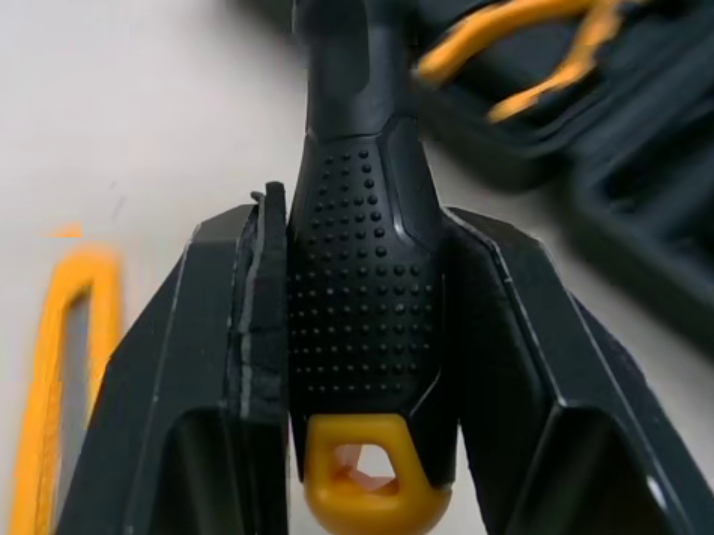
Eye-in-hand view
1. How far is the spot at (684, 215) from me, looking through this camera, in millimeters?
Around 199 millimeters
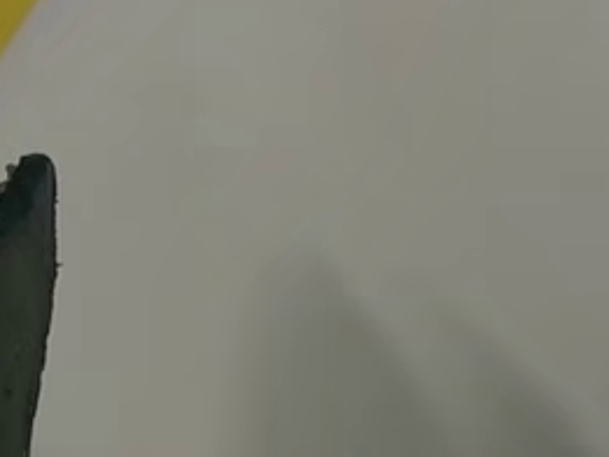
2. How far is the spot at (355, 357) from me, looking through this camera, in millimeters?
Around 136 millimeters
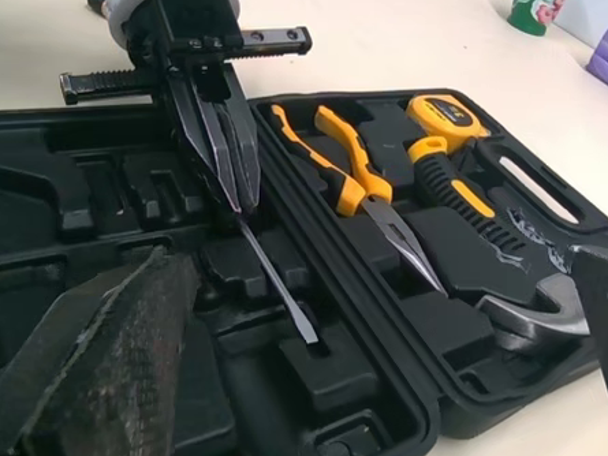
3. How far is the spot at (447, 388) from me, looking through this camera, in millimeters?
Around 206 millimeters
